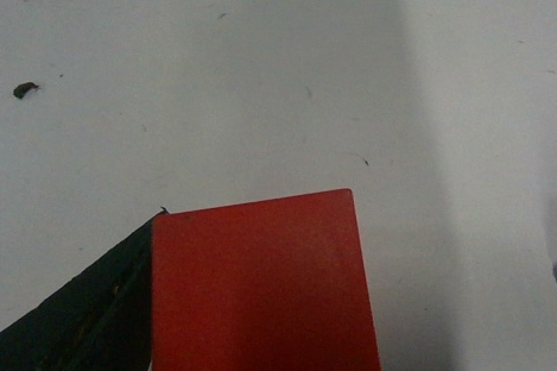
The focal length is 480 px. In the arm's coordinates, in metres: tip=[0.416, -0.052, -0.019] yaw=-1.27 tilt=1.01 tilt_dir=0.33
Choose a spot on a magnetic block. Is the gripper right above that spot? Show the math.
Magnetic block: at (258, 297)
Where the gripper would land: (374, 240)
Offset right in the image ≈ -0.019 m
Offset up in the image ≈ -0.017 m
Image right, in the arm's axes = (cos(yaw), sin(yaw)) = (cos(-1.27), sin(-1.27)) = (0.296, -0.955)
Image up, in the arm's axes = (-sin(yaw), cos(yaw)) = (0.955, 0.296)
Move = offset right × image right + offset up × image up = -0.019 × (0.296, -0.955) + (-0.017) × (0.955, 0.296) = (-0.022, 0.013) m
Target = tip + move = (0.416, -0.052) + (-0.022, 0.013) = (0.394, -0.039) m
Length of the move = √((-0.022)² + 0.013²) = 0.026 m
Lined up (within 0.02 m)? 0.026 ≥ 0.02, so no
